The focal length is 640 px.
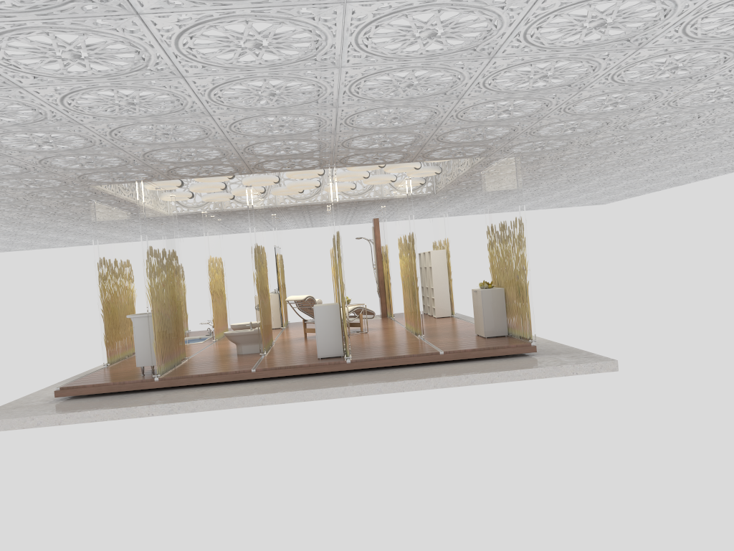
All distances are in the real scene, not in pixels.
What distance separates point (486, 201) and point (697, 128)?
3157mm

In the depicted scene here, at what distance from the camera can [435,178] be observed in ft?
48.4

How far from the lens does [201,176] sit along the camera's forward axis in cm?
967

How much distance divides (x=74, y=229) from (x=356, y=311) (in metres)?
7.88

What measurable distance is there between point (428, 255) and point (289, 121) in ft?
25.7

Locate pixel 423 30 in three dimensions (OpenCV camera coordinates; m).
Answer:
(0.40, -1.70, 4.42)

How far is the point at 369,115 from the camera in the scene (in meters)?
6.74

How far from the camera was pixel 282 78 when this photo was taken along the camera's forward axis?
207 inches

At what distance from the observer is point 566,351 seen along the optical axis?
28.6ft

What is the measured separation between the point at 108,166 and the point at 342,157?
3.13 m

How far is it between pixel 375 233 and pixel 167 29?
11401mm

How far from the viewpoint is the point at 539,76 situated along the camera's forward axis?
5.79m

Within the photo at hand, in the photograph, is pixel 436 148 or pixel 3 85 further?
pixel 436 148

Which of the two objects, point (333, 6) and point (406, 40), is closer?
point (333, 6)

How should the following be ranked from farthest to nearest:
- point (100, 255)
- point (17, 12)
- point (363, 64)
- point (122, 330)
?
1. point (122, 330)
2. point (100, 255)
3. point (363, 64)
4. point (17, 12)

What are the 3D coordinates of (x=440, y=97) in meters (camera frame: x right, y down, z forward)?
(0.72, -1.75, 6.25)

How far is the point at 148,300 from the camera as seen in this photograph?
8.26 meters

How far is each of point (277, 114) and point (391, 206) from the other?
414 inches

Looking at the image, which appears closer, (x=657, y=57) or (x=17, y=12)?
(x=17, y=12)

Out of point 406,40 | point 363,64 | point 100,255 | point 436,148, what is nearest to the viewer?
point 406,40

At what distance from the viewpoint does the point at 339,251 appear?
8408mm

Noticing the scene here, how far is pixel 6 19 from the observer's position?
3686 millimetres

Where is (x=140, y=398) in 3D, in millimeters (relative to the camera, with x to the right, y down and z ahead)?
(-2780, 1506, 7789)
